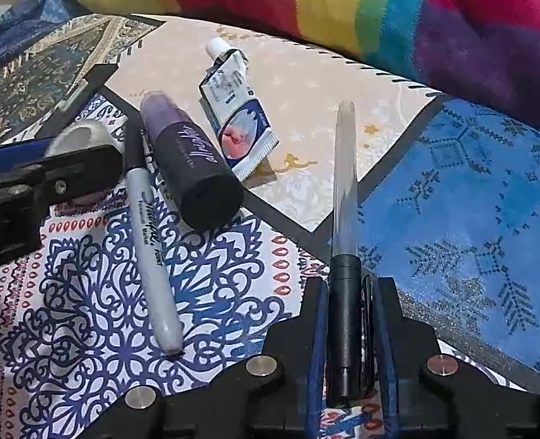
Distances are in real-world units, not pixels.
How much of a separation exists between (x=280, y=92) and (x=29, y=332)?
0.551ft

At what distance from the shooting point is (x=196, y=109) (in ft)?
0.656

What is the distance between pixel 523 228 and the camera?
12.5 cm

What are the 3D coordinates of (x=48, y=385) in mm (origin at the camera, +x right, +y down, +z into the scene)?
(-92, 66, 128)

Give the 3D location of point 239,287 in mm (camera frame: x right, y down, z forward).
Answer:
(-11, 24, 138)

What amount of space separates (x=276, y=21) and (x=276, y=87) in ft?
0.388

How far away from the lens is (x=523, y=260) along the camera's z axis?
0.118 m

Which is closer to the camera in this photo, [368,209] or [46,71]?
[368,209]

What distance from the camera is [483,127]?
15.6 centimetres

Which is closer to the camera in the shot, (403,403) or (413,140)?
(403,403)

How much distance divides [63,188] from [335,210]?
10.5 cm

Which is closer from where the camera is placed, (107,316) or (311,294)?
(311,294)

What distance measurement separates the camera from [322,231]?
14.3 centimetres

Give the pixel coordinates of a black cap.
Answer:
(342, 325)

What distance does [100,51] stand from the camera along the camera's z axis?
0.284m

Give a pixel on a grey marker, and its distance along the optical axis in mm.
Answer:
(154, 245), 146 mm

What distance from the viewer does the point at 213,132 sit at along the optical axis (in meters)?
0.186

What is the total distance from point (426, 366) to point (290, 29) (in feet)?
0.887

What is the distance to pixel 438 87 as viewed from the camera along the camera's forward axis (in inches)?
8.60
